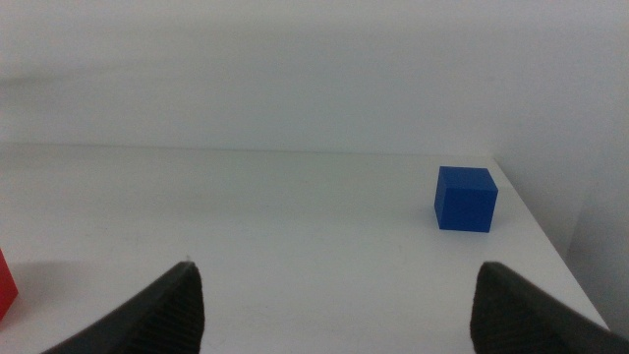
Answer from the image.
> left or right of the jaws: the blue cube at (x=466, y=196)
Right.
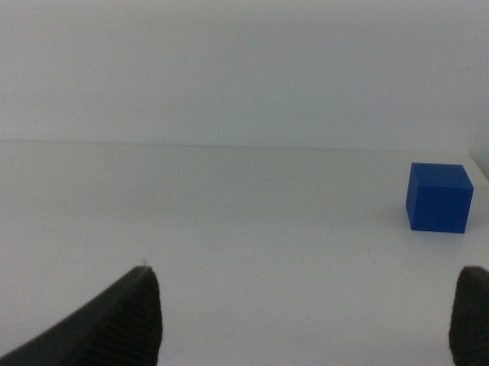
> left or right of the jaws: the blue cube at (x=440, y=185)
Right.
